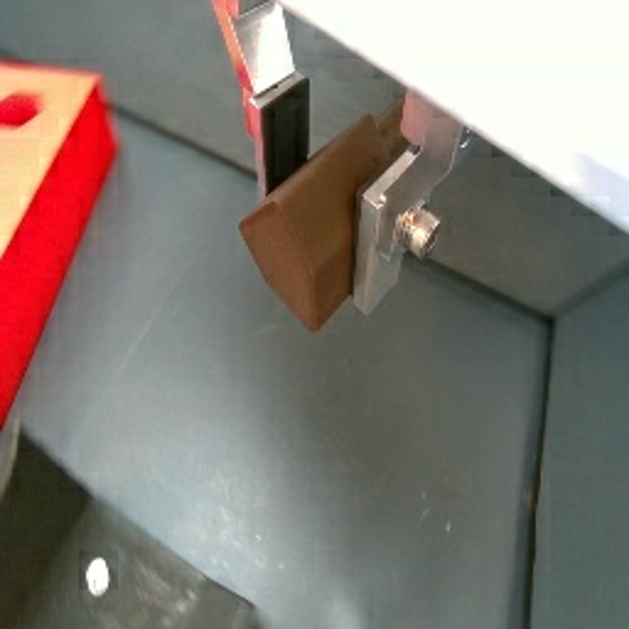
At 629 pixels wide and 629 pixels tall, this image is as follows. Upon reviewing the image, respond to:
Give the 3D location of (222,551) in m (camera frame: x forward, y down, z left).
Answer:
(0.199, 0.093, 0.044)

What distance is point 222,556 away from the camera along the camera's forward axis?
0.198m

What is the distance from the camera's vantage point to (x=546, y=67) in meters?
0.061

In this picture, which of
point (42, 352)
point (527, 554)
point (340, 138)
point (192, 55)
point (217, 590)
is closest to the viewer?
point (340, 138)

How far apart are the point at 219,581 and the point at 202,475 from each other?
4.3 cm

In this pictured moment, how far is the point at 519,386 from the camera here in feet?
0.813

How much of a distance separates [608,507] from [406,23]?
0.204m

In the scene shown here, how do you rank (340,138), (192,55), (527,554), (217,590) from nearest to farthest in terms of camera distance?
(340,138)
(217,590)
(527,554)
(192,55)

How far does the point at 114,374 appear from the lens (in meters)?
0.240

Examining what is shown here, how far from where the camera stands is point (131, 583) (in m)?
0.184

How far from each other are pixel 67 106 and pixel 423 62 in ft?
0.957

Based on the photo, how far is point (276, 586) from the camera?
0.633 ft

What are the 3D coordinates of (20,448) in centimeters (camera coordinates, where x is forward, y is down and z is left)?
(14.9, 3.9, 11.2)

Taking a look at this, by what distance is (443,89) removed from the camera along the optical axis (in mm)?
73

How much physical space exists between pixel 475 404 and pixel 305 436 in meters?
0.109

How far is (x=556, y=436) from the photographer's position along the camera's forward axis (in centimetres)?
21.9

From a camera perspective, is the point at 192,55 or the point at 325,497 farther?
the point at 192,55

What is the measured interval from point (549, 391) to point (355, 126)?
0.645 feet

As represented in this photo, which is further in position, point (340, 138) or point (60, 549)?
point (60, 549)

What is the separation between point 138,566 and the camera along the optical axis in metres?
0.188

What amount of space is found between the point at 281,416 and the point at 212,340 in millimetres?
61

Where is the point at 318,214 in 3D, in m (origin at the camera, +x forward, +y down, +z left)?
(0.115, -0.022, -0.003)

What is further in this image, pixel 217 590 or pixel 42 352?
pixel 42 352
